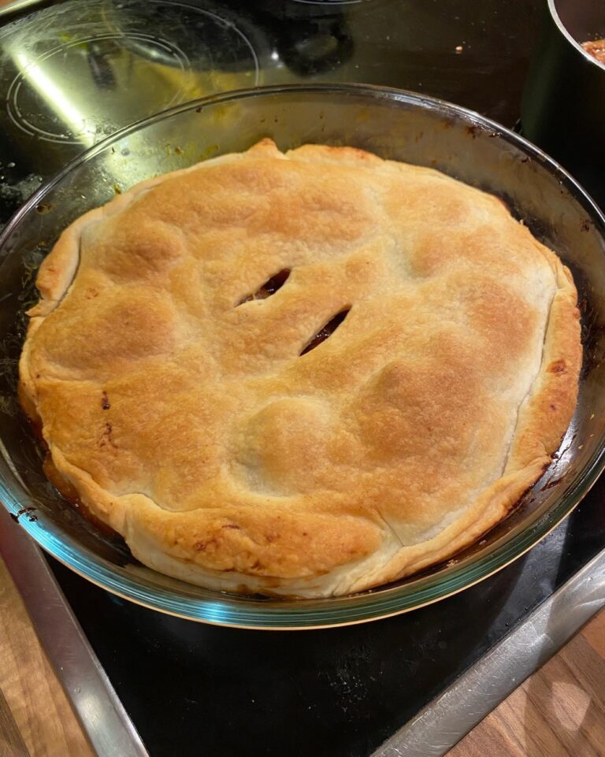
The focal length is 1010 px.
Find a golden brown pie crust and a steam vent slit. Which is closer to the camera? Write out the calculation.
Golden brown pie crust: pixel (280, 415), depth ≈ 41.7 cm
Steam vent slit: pixel (268, 287), depth ≈ 47.0 cm
Compare the depths: 41.7 < 47.0
Answer: golden brown pie crust
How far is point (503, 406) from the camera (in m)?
0.429
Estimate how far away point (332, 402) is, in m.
0.426
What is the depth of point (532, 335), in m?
0.448
